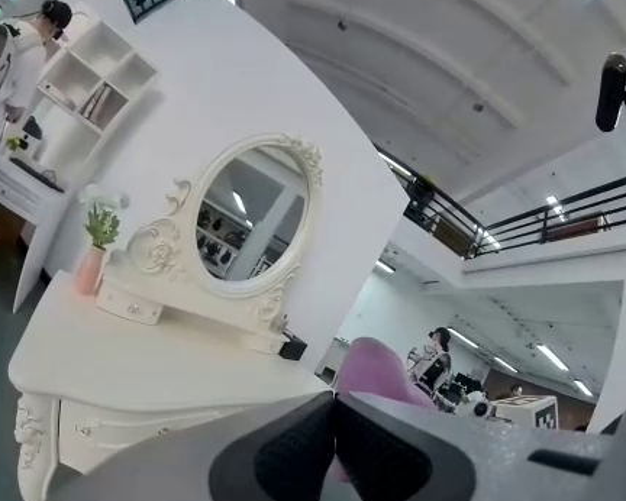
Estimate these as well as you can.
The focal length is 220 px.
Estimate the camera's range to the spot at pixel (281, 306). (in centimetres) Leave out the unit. 100.7
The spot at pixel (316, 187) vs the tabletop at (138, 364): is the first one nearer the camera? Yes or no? No
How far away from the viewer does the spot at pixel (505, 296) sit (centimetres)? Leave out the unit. 249.7
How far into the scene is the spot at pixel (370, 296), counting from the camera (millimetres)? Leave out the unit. 3884
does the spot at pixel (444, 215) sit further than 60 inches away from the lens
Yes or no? Yes
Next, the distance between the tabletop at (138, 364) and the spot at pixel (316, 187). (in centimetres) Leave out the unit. 89.4
